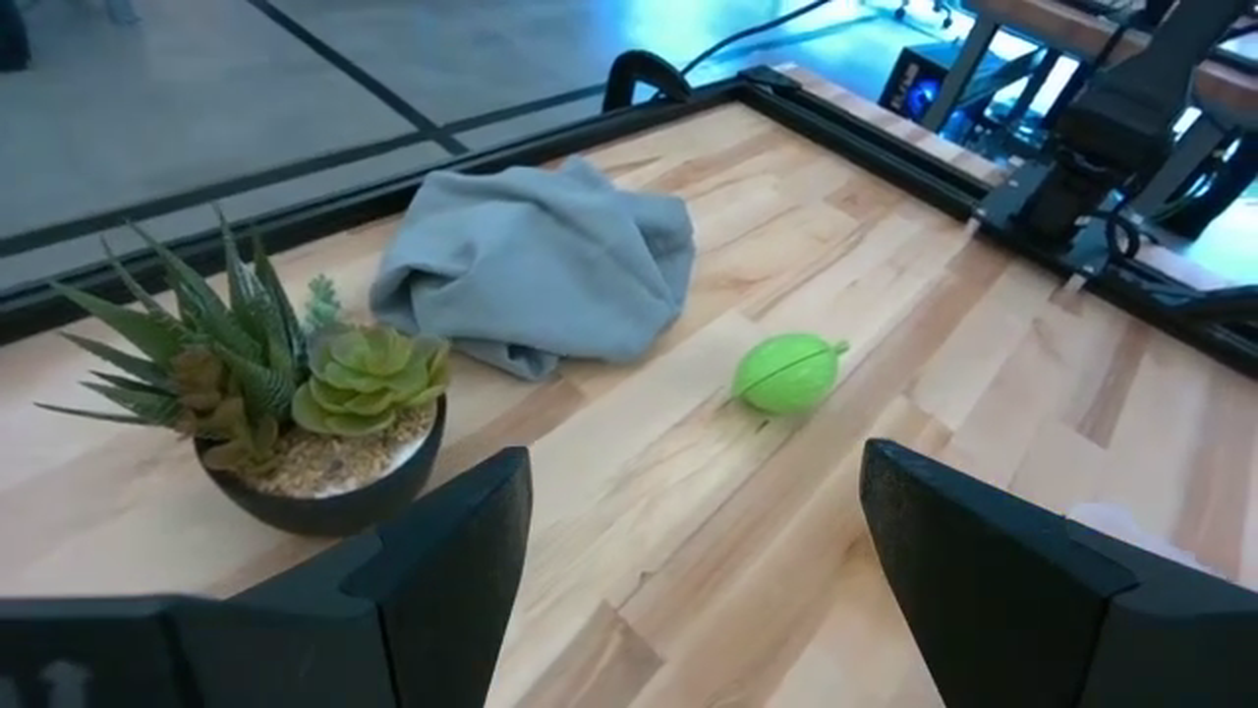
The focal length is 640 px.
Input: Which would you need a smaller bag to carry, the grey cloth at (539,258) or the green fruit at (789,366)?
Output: The green fruit
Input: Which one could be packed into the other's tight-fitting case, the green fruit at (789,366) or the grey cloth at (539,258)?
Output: The green fruit
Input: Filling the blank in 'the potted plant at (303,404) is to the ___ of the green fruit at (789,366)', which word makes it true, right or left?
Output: Left
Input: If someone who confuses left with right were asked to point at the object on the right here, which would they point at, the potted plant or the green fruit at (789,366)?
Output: The potted plant
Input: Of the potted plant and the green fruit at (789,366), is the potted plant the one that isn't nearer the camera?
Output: No
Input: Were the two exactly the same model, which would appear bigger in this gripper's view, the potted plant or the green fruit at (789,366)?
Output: The potted plant
